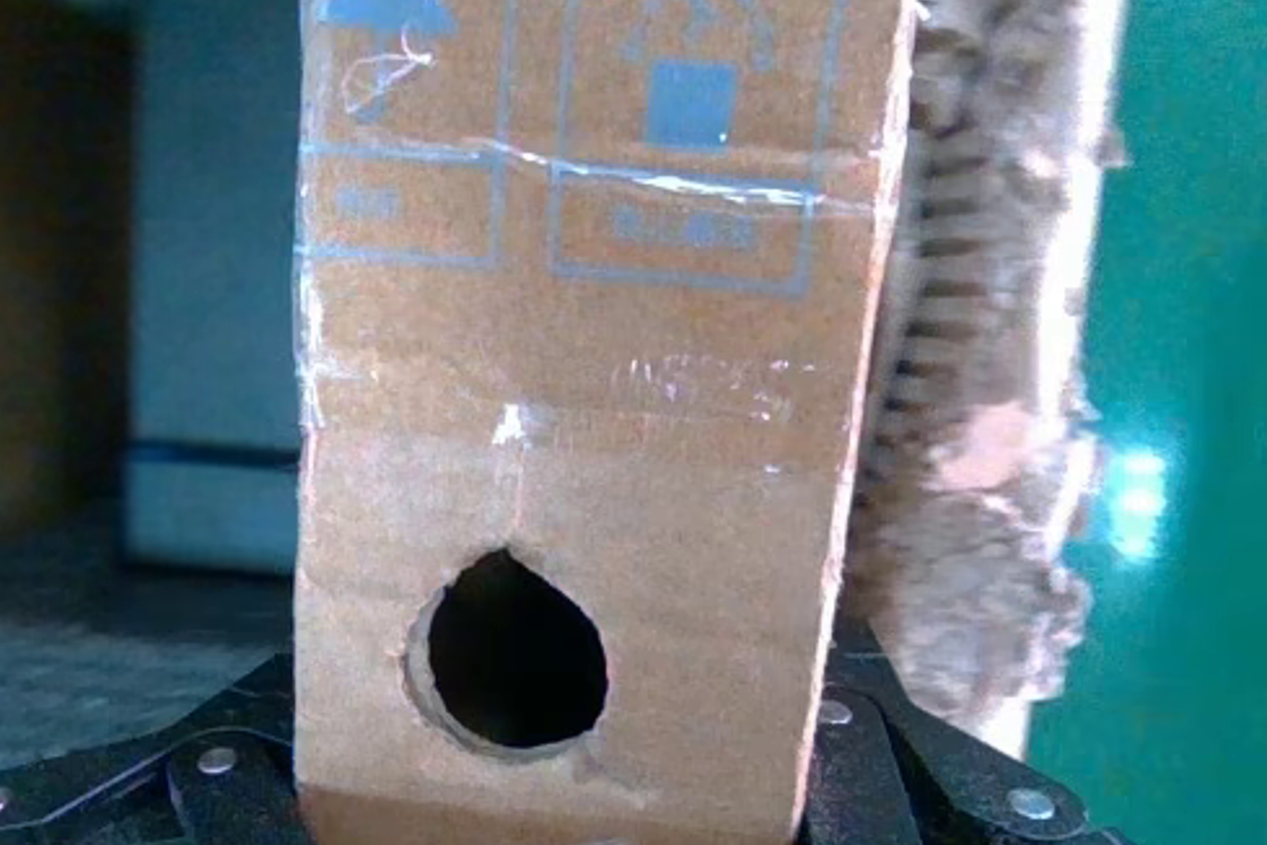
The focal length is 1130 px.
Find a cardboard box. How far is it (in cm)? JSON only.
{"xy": [602, 125], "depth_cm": 8.3}
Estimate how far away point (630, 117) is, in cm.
8.2
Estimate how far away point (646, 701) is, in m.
0.10
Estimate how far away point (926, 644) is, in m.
0.19
